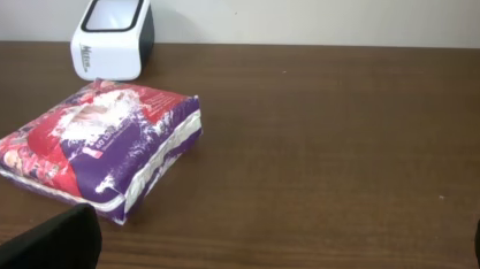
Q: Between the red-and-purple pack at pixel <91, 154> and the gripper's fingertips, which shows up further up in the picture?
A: the red-and-purple pack at pixel <91, 154>
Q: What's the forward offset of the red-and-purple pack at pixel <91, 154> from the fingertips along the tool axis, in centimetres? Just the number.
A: 17
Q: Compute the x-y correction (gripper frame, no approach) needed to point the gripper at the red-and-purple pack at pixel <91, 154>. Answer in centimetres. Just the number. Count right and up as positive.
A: (-15, -10)
